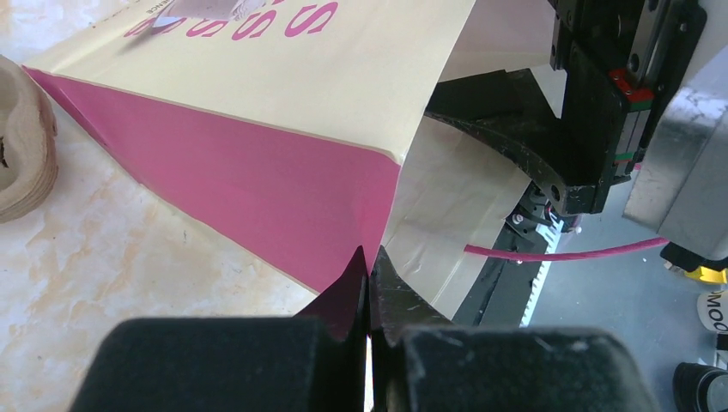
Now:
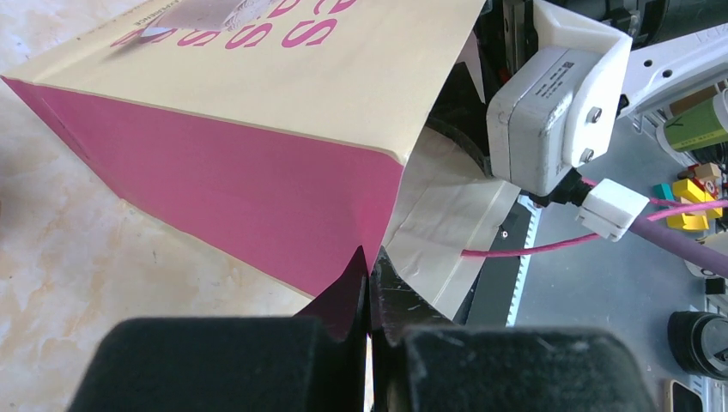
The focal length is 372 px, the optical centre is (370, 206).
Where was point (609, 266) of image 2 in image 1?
[619, 306]
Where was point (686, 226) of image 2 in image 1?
[703, 277]
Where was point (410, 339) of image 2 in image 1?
on the gripper
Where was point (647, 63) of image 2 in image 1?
hidden
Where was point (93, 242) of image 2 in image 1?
[130, 215]
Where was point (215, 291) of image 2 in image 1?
[236, 277]
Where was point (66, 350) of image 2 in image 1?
[94, 314]
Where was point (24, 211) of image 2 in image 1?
[74, 178]
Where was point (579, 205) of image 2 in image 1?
moved
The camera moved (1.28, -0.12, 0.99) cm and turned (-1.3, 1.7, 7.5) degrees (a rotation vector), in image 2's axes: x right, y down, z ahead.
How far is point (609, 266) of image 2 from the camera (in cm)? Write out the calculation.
Match in image 1: (619, 306)
Lens distortion: small
Without the rotation = (619, 306) rotated by (1.3, -1.7, -7.5) degrees = (612, 263)
Shift in x = 612 - 609 = 3 px, too small to triangulate
Depth by eye ≈ 53.5 cm
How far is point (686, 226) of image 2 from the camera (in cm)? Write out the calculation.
Match in image 1: (703, 277)
Lens distortion: small
Without the rotation = (703, 277) rotated by (1.3, -1.7, -7.5) degrees = (688, 225)
Shift in x = 688 - 686 = 2 px, too small to triangulate
Depth by eye ≈ 62.7 cm
